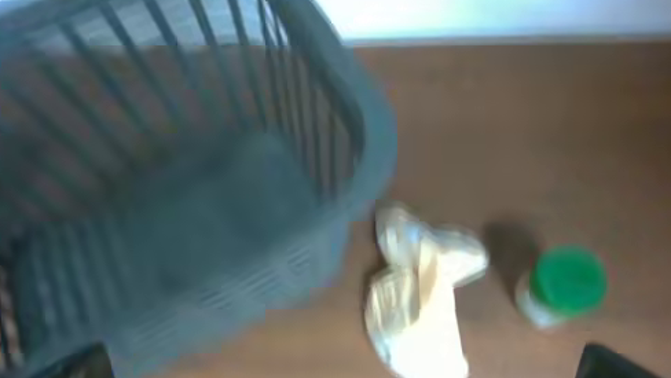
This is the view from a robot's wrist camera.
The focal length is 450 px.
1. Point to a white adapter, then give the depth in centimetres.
I can't find the white adapter in this picture.
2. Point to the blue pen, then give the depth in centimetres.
I'd need a view that shows the blue pen, and this one doesn't.
